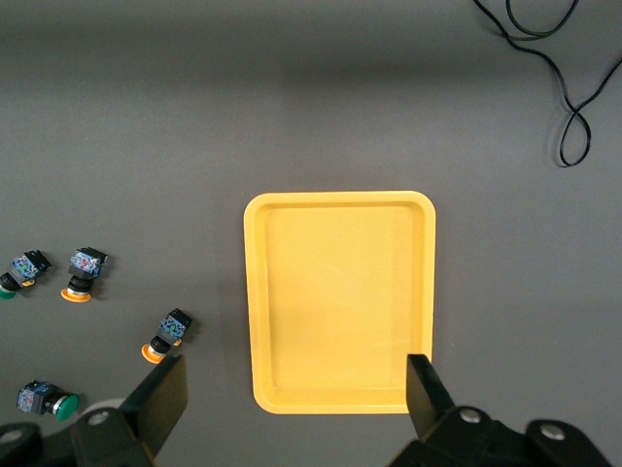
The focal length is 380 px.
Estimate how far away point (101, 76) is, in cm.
52.9
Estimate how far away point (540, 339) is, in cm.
56.6
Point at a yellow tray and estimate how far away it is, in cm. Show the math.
Position in the image: (340, 263)
Edge pixels: (339, 193), (339, 413)
Span in pixels = 413 - 193 = 220 px
Physical span ≈ 32.9 cm
Distance = focal length · physical span / span in pixels = 380 · 32.9 / 220 = 56.8 cm
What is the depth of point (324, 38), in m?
0.510
